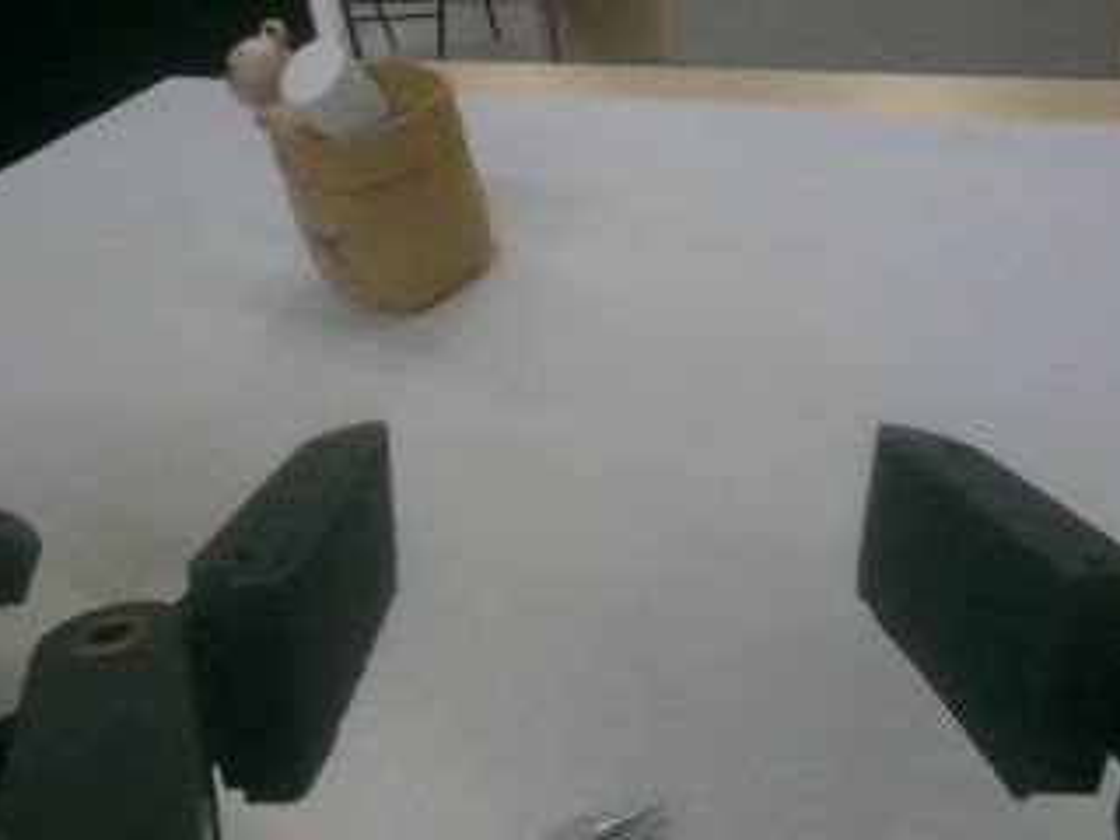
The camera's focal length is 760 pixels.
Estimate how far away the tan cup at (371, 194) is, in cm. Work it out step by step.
True span ≈ 7.2 cm
Edges: (300, 221), (471, 157)
Apparent span = √((471 - 300)² + (221 - 157)²) = 183 px
Distance from the camera = focal length × true span / apparent span = 760 × 7.2 / 183 = 29.9 cm
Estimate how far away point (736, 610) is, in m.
0.196
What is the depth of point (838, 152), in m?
0.356
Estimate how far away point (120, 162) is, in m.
0.490
